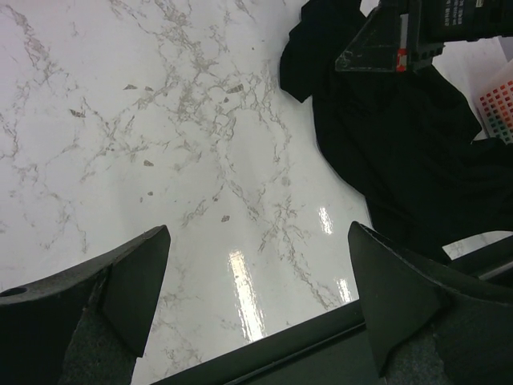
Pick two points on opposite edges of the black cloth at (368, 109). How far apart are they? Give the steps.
True size ≈ 40.4 cm
Edge pixels: (292, 30), (485, 231)
Size in pixels = √((485 − 292)² + (231 − 30)²) = 279 px
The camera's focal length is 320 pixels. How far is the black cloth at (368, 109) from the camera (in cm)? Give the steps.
Depth = focal length × true size ÷ size in pixels = 320 × 40.4 ÷ 279 = 46.3 cm
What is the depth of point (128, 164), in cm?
33.4
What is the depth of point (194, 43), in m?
0.394
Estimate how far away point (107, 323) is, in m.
0.090
